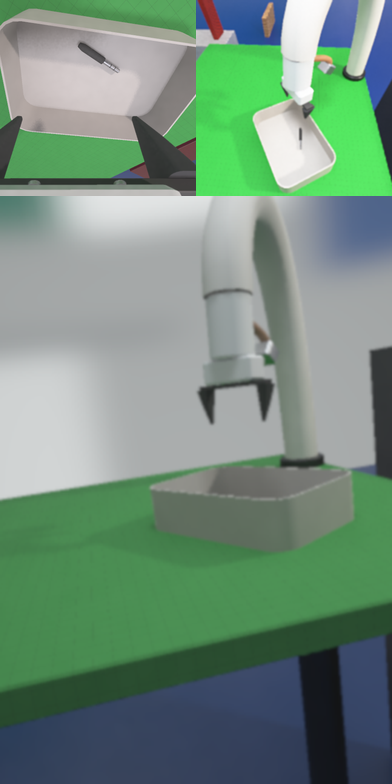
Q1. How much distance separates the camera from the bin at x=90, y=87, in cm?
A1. From where the picture was taken, the bin at x=90, y=87 is about 24.5 cm away.

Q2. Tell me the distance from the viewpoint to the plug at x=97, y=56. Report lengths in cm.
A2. The depth of the plug at x=97, y=56 is 20.3 cm.

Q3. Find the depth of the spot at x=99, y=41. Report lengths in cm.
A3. The spot at x=99, y=41 has a depth from the camera of 20.1 cm.

